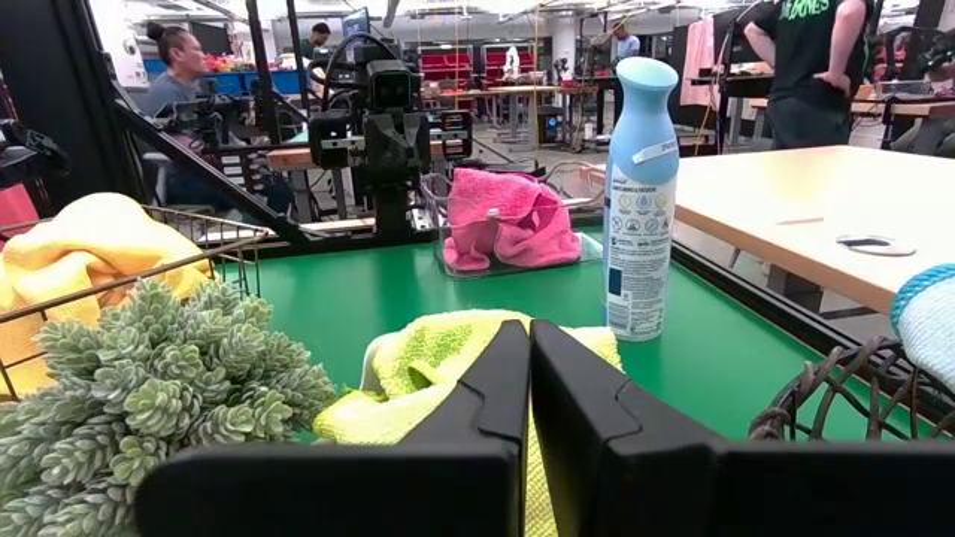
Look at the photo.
Operator: What distance separates the spray bottle @ [645, 148] from the white care label @ [642, 202]? A rough figure will do. Answer in a sentence.
Robot: Between the spray bottle @ [645, 148] and the white care label @ [642, 202], the distance is 2 inches.
Operator: Camera distance of the white care label @ [642, 202]? A rough figure will do. Answer in a sentence.
Robot: Seen from the camera, the white care label @ [642, 202] lies at a depth of 16 inches.
Operator: Quick question, how long is the spray bottle? A rough figure will do. Answer in a sentence.
Robot: Taking its longest dimension, the spray bottle measures about 10 inches.
Operator: Is it the spray bottle or the towel @ [509, 217] that's farther from the camera? Answer in a sentence.
Robot: Of the spray bottle and the towel @ [509, 217], the more remote from the camera is the towel.
Operator: How wide is the white care label @ [642, 202] where the fingers would close on it? A rough figure will do. Answer in a sentence.
Robot: From the image, the width of the white care label @ [642, 202] is estimated at 2 inches.
Operator: I'm wondering whether the spray bottle is less wide than 3 inches. Reply YES or NO.
Robot: YES.
Operator: Please check if the towel @ [509, 217]'s width goes beyond 3 inches. Reply YES or NO.
Robot: YES.
